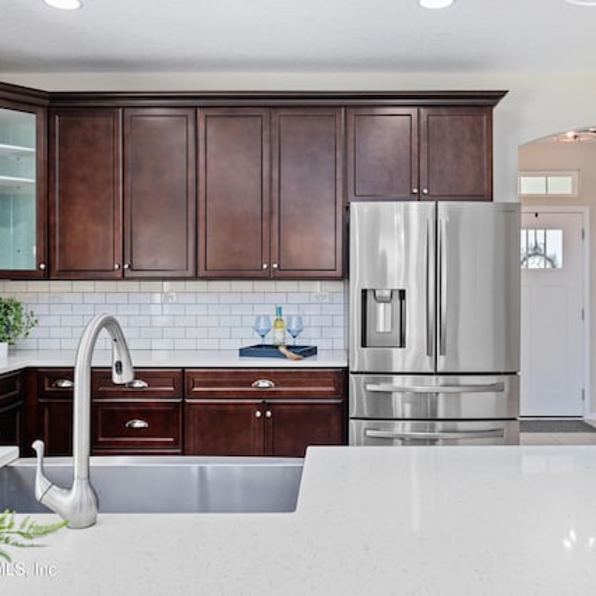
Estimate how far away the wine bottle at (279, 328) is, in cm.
398.2
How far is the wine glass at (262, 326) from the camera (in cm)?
393.6
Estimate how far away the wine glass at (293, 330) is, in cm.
402.1
